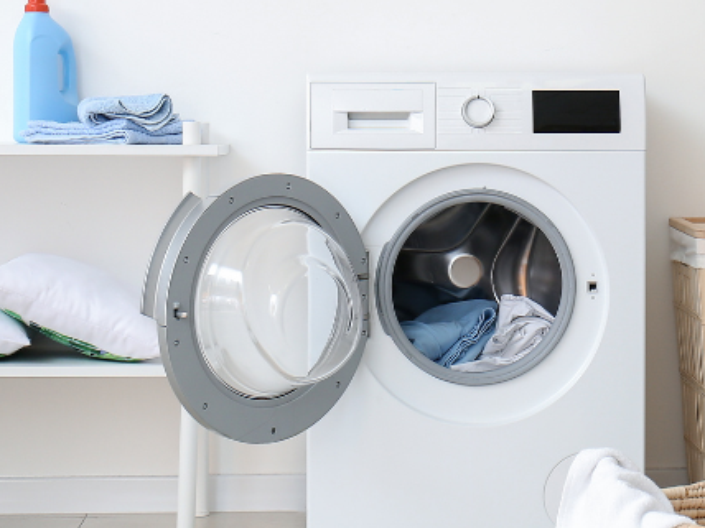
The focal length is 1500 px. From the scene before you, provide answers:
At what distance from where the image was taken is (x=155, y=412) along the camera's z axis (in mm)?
3042

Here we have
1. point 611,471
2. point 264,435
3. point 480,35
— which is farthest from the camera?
point 480,35

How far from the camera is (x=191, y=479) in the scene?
281cm

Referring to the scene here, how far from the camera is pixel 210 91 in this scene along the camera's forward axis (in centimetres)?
299

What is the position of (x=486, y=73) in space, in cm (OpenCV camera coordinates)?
(25, -35, 276)

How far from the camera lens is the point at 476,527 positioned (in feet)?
8.49

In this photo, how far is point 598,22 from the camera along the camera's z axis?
9.64 feet

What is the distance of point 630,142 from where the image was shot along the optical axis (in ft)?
8.35

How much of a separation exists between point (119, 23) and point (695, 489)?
1566 millimetres

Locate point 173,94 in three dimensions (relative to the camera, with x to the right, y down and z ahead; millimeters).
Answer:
(-342, -331, 3002)

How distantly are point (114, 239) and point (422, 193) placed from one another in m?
0.73

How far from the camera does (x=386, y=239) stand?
257 cm

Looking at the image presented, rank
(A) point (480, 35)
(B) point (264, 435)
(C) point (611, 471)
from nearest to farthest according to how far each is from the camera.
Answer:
1. (C) point (611, 471)
2. (B) point (264, 435)
3. (A) point (480, 35)

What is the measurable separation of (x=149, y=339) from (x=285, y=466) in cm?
44

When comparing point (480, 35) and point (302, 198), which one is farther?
point (480, 35)

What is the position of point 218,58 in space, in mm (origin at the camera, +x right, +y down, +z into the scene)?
(-256, -401, 2986)

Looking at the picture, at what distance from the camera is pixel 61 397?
3060 mm

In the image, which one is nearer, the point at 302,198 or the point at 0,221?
the point at 302,198

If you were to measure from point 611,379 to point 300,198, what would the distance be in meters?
0.62

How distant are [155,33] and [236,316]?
78 centimetres

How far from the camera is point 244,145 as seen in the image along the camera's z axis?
2993 millimetres

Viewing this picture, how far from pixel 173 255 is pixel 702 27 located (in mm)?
1229

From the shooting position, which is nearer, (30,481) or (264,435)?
(264,435)
